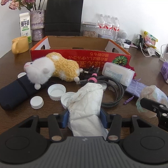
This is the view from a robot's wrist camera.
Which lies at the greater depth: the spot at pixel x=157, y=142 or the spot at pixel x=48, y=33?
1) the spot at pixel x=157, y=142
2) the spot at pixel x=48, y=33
2) the spot at pixel x=48, y=33
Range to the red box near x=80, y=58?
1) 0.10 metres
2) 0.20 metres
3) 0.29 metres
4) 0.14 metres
3) 0.29 metres
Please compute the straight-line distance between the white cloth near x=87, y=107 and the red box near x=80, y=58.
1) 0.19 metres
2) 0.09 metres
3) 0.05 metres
1) 0.19 metres
